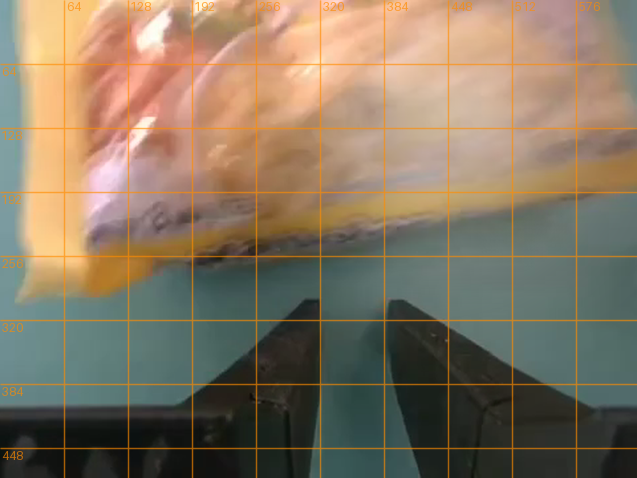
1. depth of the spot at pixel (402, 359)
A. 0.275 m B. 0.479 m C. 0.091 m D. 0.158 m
C. 0.091 m
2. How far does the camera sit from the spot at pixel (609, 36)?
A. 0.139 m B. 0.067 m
A. 0.139 m
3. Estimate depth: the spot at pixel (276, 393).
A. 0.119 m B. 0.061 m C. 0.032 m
B. 0.061 m
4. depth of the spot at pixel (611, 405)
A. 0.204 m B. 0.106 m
B. 0.106 m
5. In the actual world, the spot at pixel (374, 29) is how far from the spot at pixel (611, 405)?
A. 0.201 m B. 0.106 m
B. 0.106 m
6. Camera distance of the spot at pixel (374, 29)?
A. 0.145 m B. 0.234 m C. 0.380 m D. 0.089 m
D. 0.089 m
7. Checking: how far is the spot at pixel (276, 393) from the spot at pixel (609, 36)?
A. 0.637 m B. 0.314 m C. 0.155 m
C. 0.155 m
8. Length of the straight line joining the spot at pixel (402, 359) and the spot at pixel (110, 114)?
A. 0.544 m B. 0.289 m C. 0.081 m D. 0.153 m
C. 0.081 m
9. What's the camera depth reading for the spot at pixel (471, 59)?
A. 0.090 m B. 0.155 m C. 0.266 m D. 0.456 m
A. 0.090 m
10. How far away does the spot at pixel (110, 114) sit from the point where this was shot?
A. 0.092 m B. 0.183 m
A. 0.092 m
